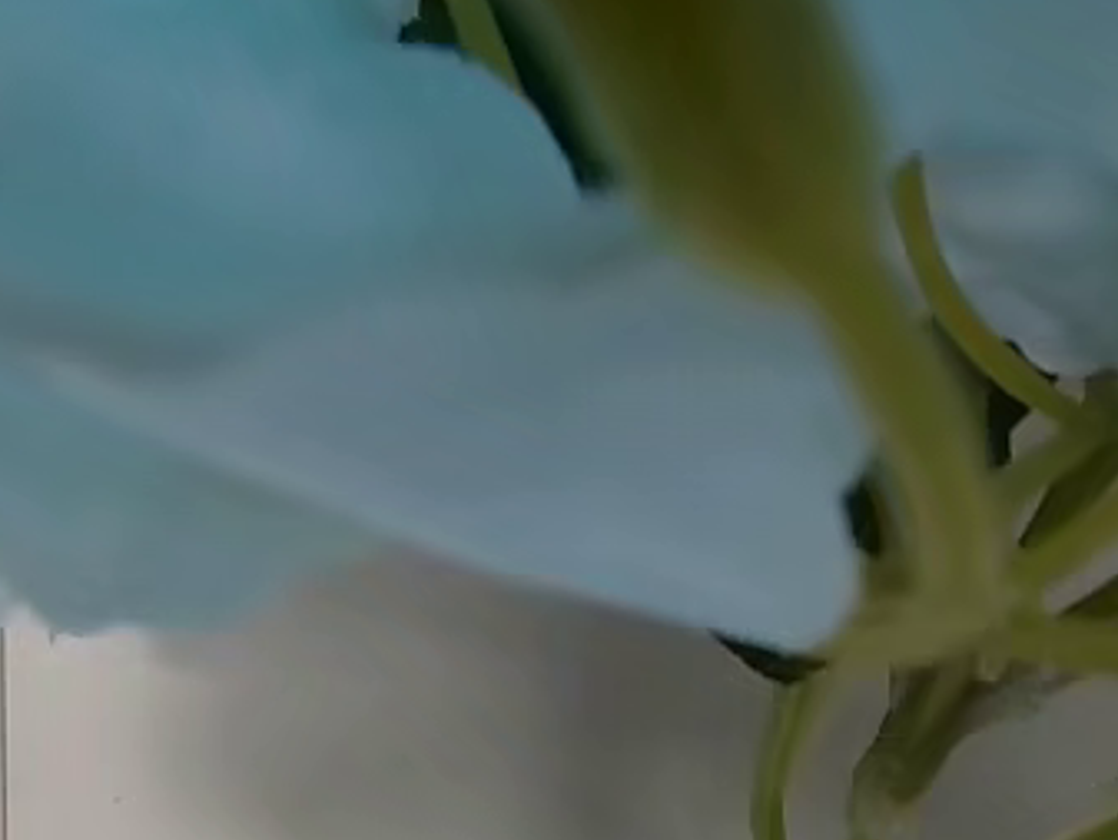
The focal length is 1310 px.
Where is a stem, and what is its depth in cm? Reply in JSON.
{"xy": [907, 194], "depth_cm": 9.1}
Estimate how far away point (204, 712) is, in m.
0.119
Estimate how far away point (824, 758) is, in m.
0.107
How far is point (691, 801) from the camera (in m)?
0.111
